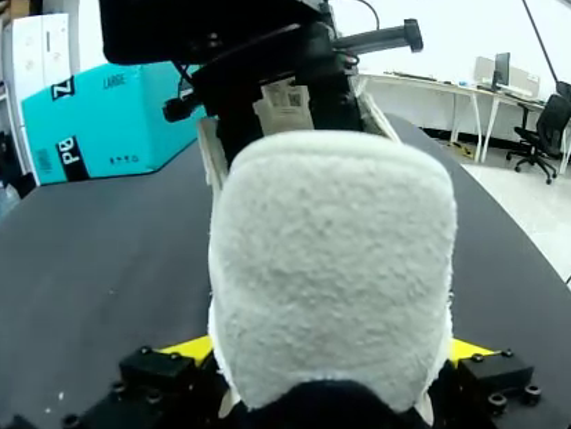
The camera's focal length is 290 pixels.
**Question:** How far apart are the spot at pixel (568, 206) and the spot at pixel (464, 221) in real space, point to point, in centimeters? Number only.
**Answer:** 278.6

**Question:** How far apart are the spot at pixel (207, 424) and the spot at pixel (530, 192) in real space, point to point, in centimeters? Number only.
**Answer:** 283.3

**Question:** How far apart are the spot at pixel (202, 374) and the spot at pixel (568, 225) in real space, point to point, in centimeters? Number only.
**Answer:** 258.7

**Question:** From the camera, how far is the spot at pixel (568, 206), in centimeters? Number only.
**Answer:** 168.5

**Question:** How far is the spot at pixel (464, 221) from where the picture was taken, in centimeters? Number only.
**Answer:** 22.8

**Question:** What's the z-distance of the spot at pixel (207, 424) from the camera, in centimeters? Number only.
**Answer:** 7.0

